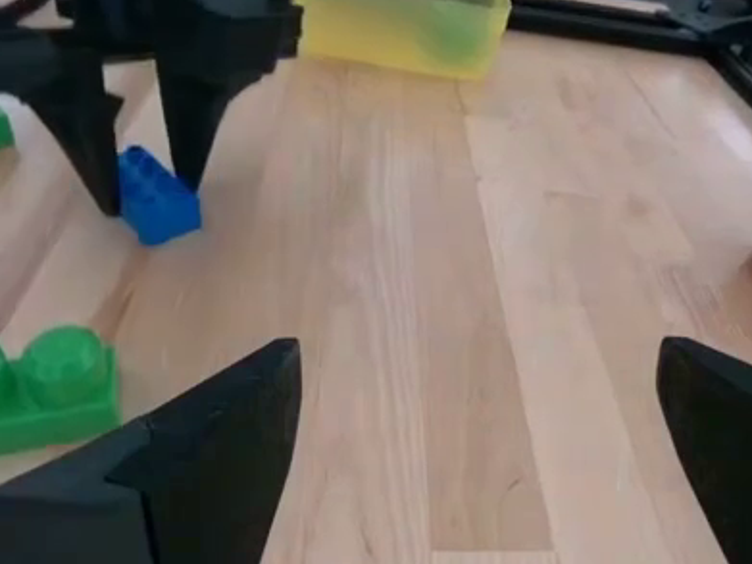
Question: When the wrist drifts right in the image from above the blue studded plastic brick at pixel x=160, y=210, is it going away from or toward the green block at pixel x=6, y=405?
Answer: Away from

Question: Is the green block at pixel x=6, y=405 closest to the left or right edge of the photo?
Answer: Left

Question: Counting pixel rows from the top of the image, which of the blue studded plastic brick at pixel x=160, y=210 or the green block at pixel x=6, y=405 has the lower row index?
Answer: The blue studded plastic brick

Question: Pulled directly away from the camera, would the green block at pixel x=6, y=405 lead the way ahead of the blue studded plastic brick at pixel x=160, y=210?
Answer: No

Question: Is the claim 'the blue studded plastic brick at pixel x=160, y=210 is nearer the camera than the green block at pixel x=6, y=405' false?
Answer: Yes

